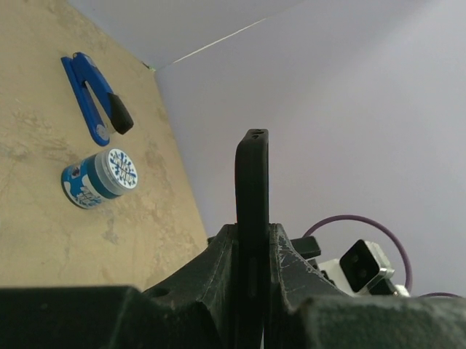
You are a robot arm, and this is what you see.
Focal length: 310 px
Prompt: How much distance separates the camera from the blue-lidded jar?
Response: The picture puts the blue-lidded jar at a depth of 15.3 in.

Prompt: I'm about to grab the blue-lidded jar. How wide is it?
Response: The breadth of the blue-lidded jar is about 2.4 in.

